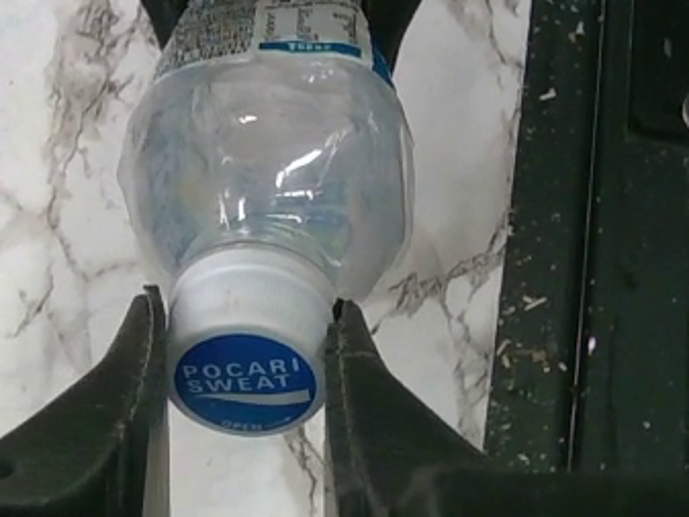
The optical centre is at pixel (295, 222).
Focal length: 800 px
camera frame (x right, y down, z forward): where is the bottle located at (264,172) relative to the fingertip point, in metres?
0.000, -0.028, 0.005
